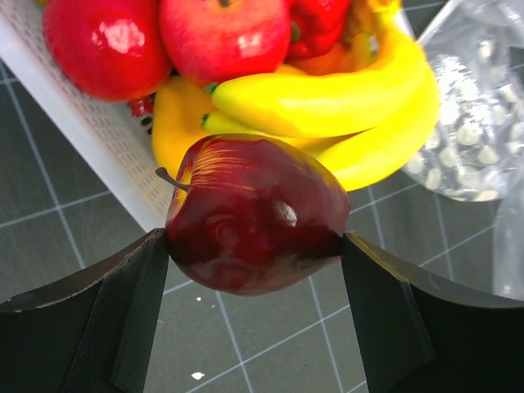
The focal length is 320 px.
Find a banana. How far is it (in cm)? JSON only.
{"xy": [336, 104], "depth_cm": 17.7}
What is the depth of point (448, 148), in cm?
42.7
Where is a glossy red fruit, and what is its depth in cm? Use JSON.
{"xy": [257, 223], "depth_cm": 11.9}
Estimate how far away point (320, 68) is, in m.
0.27
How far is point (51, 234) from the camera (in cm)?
27.3
